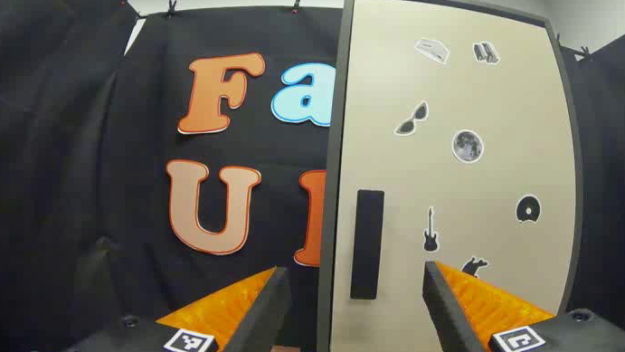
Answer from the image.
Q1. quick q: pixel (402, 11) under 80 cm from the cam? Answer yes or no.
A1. Yes.

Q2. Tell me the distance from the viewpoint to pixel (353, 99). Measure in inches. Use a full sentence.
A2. Pixel (353, 99) appears at a camera distance of 14.0 in.

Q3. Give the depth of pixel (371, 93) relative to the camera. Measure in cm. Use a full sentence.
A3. Pixel (371, 93) sits 35.2 cm from the camera.

